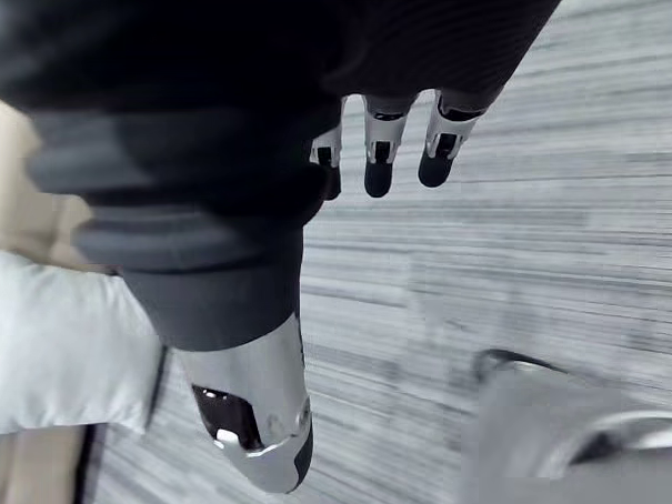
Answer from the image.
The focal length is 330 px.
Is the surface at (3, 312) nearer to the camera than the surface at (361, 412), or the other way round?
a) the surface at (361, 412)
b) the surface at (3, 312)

a

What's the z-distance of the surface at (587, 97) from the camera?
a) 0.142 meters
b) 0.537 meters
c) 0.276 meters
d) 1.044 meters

b

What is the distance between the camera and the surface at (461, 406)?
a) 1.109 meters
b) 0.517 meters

b

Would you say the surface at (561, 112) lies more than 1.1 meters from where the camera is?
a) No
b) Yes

a

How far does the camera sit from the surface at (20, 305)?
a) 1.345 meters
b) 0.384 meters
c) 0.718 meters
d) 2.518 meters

c

